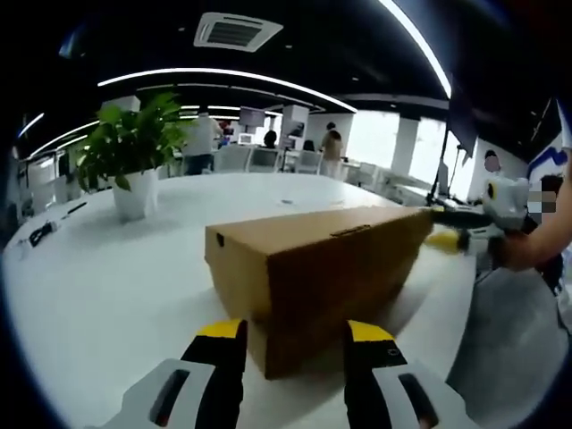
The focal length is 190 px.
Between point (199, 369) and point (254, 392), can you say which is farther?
point (254, 392)

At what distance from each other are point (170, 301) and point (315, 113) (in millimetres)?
6822

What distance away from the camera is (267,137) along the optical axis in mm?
2294

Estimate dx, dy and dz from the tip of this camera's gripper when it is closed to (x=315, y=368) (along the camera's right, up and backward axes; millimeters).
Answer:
(24, -89, -35)

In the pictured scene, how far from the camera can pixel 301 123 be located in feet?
11.139

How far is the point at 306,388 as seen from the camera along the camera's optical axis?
0.450ft

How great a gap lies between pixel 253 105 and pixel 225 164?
494.0 centimetres

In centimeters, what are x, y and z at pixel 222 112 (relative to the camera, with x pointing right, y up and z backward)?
(-253.1, 420.5, -515.4)

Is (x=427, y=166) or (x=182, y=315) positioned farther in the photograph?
(x=427, y=166)

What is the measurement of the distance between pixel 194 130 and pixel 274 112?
4.531 meters

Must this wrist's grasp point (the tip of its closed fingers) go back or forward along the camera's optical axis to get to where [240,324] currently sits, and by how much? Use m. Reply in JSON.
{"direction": "back", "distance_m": 0.026}

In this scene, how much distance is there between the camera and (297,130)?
342.8 cm

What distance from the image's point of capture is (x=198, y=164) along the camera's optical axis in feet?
7.412

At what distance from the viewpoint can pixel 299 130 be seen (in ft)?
11.301

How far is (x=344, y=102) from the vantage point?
4.242 meters

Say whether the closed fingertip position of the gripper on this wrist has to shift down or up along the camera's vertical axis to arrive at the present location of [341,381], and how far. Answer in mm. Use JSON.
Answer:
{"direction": "down", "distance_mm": 99}

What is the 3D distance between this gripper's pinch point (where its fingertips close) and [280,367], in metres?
0.075

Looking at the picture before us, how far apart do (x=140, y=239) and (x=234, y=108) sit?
653.7 cm

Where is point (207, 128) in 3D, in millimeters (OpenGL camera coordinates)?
(-1214, 1466, -2108)

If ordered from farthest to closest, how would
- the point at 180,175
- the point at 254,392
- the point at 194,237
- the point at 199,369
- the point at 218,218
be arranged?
the point at 180,175, the point at 218,218, the point at 194,237, the point at 254,392, the point at 199,369

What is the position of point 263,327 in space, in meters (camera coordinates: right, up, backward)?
(-0.021, -0.059, -0.109)

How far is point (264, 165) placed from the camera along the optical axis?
2504 millimetres

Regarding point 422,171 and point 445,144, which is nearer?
point 445,144

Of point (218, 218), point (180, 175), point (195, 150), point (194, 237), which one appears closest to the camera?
point (194, 237)

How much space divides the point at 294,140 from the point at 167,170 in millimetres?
2473

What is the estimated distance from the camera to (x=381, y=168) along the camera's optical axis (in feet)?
13.955

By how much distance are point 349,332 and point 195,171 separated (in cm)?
276.5
